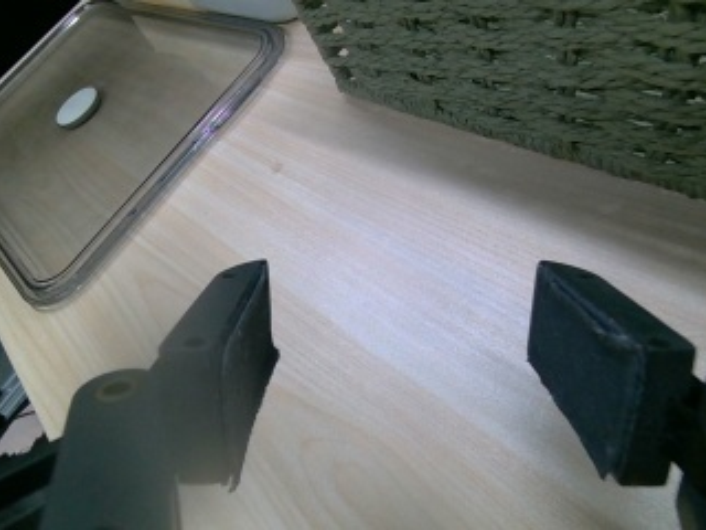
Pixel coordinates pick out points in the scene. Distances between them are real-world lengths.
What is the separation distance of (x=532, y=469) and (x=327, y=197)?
0.411ft

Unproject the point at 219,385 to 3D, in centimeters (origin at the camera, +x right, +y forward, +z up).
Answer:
(-1.9, 6.9, -1.7)

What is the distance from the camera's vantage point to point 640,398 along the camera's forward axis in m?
0.067

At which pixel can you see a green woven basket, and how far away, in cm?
(598, 89), 12.9 cm

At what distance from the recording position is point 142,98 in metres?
0.311

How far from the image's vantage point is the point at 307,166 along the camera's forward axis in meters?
0.215

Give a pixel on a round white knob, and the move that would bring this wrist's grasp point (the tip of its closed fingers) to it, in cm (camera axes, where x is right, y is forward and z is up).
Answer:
[78, 107], offset (-20.3, 22.5, 11.7)

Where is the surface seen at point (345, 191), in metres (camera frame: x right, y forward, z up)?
(-0.003, 0.197, 0.030)

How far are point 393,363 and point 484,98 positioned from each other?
95 millimetres

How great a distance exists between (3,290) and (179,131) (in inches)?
5.21

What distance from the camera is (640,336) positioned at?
0.068m

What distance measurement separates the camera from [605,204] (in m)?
0.148

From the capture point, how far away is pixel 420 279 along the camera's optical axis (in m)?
0.163

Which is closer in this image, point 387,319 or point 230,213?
point 387,319

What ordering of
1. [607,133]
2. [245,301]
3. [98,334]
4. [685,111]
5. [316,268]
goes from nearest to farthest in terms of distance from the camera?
[245,301] < [685,111] < [607,133] < [316,268] < [98,334]

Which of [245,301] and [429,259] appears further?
[429,259]

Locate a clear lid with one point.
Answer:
[80, 142]

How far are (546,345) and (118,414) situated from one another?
7.5 centimetres

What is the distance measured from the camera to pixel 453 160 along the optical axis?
182 mm

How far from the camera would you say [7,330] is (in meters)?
0.248
